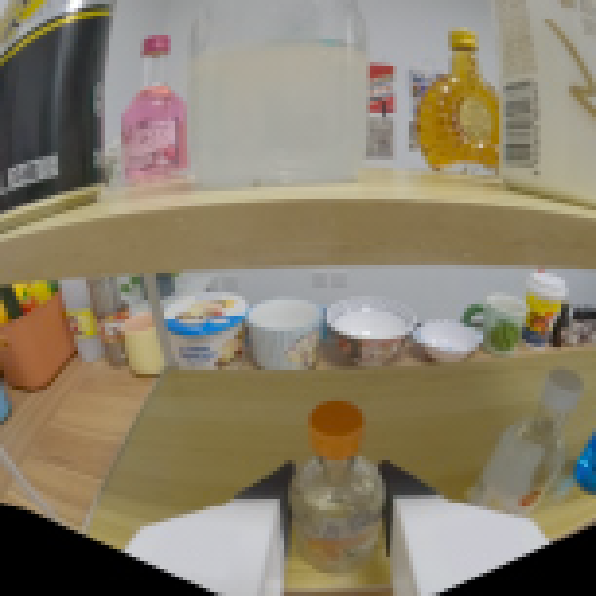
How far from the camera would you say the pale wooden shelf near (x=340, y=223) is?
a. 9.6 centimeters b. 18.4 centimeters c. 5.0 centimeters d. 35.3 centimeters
c. 5.0 centimeters
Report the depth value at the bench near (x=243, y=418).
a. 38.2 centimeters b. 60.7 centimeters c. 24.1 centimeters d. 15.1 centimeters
c. 24.1 centimeters
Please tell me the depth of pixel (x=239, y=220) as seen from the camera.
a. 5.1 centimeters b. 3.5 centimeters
a. 5.1 centimeters
